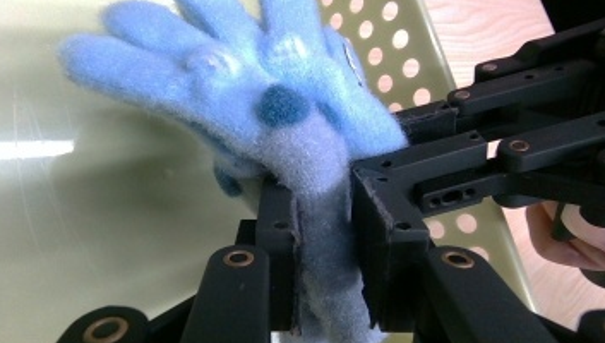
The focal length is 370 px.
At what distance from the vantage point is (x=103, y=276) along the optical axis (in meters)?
0.141

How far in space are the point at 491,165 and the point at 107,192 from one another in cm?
14.2

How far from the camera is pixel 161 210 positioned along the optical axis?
16.1cm

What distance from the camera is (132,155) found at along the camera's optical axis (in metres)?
0.160

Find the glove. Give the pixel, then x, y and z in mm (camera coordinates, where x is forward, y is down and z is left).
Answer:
(271, 117), at (86, -12, 7)

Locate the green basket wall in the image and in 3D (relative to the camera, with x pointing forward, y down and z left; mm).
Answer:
(31, 228), at (132, 21, 99)

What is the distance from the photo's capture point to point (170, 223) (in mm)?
162

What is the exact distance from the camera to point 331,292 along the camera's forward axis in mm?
84

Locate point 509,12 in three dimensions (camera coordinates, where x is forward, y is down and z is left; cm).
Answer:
(47.9, -20.1, -26.3)

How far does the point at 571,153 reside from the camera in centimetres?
10.5

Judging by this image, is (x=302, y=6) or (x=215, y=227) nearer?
(x=302, y=6)

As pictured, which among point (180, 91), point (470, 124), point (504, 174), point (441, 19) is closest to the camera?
point (180, 91)

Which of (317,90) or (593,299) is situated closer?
(317,90)

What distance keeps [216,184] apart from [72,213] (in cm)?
6.2

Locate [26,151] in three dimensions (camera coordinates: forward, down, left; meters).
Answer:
(0.138, -0.007, 0.105)

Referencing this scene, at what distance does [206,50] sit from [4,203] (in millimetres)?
100

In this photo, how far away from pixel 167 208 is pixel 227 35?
9.0 centimetres

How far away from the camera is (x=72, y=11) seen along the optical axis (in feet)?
0.531

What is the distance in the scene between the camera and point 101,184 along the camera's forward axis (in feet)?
0.492
